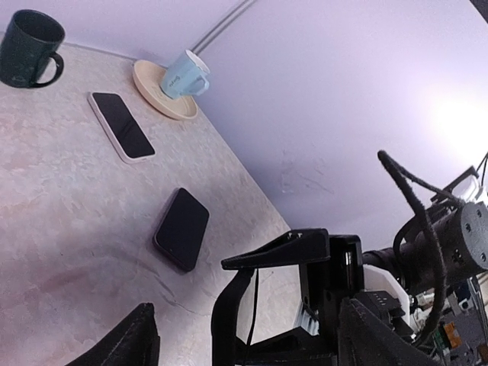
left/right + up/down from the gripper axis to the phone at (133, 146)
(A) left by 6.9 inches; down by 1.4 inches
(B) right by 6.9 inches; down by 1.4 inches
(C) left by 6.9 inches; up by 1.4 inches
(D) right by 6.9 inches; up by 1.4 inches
A

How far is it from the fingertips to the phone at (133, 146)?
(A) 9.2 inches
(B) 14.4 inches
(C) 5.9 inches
B

